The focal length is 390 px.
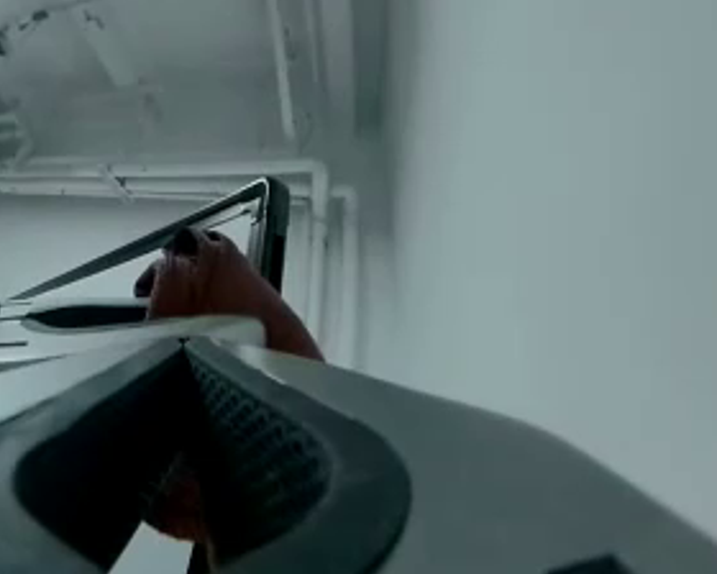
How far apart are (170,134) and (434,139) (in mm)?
1924

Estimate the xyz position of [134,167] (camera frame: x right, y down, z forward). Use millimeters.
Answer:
(-1235, -630, 1875)

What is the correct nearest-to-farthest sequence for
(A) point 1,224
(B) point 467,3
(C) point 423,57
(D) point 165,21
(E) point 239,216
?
(E) point 239,216 → (B) point 467,3 → (C) point 423,57 → (D) point 165,21 → (A) point 1,224

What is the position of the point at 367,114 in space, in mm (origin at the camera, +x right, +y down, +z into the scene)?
(115, -1106, 2495)

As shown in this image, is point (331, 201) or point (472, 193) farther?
point (331, 201)

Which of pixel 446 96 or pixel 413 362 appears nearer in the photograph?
pixel 446 96

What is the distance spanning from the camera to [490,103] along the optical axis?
0.83m

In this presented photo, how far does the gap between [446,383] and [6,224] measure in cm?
319.1

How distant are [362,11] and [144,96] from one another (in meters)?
1.60

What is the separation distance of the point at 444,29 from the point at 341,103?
124.2 cm

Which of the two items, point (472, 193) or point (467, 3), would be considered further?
point (472, 193)

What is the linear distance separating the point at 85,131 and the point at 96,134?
11.4cm

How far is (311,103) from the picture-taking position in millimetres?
2248

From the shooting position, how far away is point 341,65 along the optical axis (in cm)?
189.9

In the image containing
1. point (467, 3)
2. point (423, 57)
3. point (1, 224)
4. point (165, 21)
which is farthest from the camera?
point (1, 224)

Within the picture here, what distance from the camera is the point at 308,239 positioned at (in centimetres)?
233.5

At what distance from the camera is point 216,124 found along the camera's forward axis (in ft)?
7.72

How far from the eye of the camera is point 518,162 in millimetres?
750

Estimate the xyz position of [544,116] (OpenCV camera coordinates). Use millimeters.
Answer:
(314, -244, 618)

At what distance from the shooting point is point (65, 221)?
2.31 m

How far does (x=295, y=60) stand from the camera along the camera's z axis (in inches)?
81.55

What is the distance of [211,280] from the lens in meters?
0.16

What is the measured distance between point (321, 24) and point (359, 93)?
68.7 cm
